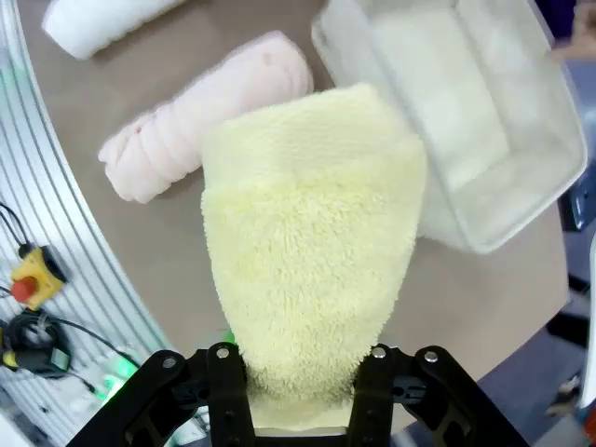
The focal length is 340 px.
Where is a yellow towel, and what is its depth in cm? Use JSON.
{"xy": [312, 252], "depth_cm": 9.1}
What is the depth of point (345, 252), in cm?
9.2
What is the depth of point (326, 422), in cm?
11.4
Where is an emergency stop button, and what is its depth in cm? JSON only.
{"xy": [33, 276], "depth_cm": 41.3}
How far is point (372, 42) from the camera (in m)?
0.236
